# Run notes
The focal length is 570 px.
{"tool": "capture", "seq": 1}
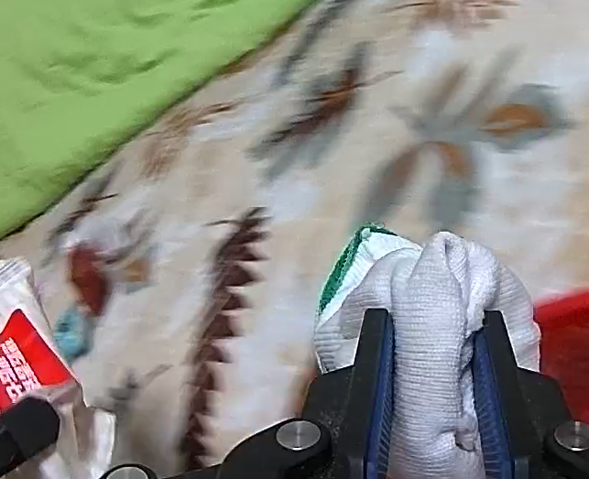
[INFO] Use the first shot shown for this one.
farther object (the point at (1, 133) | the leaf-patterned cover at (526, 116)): the point at (1, 133)
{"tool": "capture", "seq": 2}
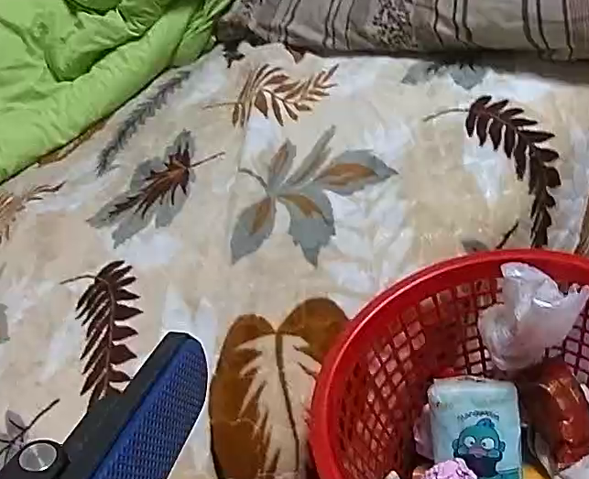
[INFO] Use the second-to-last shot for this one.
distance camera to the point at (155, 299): 45.8 cm
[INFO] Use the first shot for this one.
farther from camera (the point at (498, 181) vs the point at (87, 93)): the point at (87, 93)
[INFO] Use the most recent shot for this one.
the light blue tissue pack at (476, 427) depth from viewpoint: 31.2 cm
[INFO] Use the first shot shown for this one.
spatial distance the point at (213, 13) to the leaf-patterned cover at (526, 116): 54.5 cm
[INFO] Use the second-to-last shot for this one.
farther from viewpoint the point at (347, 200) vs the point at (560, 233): the point at (347, 200)
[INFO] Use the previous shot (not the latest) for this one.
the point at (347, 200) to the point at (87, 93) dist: 56.7 cm
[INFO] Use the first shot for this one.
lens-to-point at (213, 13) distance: 73.9 cm
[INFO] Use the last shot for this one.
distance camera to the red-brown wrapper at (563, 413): 30.3 cm
